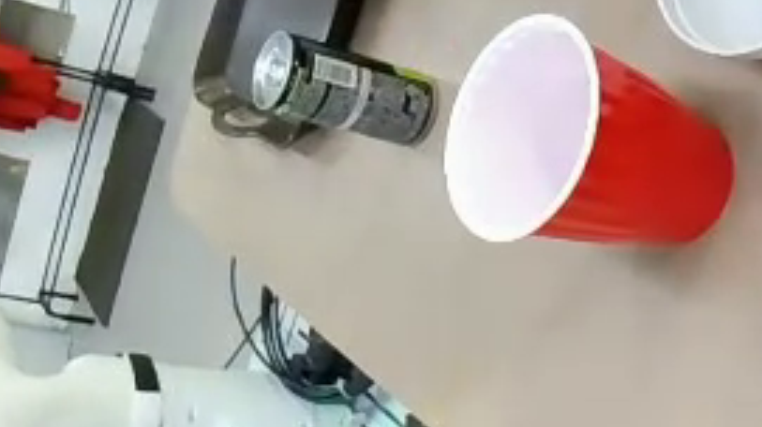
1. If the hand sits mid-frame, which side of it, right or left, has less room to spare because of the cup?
Right.
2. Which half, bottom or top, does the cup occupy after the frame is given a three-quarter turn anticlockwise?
Bottom.
